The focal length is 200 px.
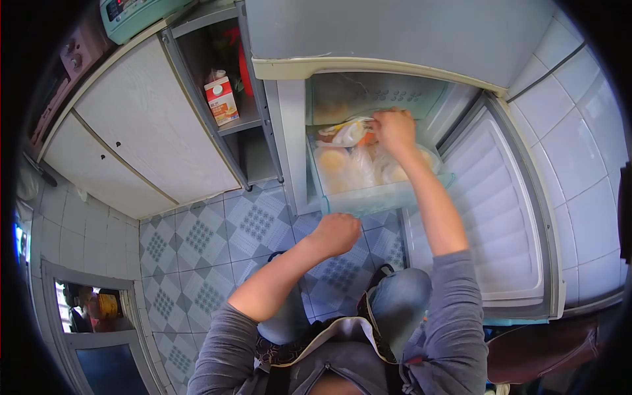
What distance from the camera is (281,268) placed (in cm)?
32.2

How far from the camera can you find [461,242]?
28.2 cm

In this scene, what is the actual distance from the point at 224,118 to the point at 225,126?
33 mm

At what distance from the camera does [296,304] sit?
1.359 feet

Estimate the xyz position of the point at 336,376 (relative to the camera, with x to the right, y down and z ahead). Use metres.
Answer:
(0.017, 0.220, 0.204)

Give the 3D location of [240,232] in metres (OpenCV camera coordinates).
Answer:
(-0.364, 0.091, 0.824)

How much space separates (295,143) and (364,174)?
0.178 m

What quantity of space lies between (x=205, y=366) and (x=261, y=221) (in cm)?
70.4

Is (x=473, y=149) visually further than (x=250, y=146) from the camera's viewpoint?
No

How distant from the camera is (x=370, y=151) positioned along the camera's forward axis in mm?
498

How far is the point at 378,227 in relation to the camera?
86.7 centimetres

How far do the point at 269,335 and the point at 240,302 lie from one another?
0.460 ft

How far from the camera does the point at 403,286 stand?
0.399m

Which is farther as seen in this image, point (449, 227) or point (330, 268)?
point (330, 268)

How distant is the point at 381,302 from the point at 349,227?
222mm

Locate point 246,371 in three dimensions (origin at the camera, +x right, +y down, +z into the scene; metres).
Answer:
(-0.112, 0.229, 0.207)

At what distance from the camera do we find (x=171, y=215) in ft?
2.643

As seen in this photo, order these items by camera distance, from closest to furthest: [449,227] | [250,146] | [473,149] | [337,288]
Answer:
[449,227] → [473,149] → [337,288] → [250,146]

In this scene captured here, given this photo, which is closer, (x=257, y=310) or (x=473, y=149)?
(x=257, y=310)

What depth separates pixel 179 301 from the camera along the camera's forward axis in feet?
2.233

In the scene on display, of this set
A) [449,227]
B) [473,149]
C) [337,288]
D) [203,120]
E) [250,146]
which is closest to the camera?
[449,227]

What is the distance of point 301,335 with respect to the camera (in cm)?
40.8

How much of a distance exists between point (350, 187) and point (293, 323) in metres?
0.347
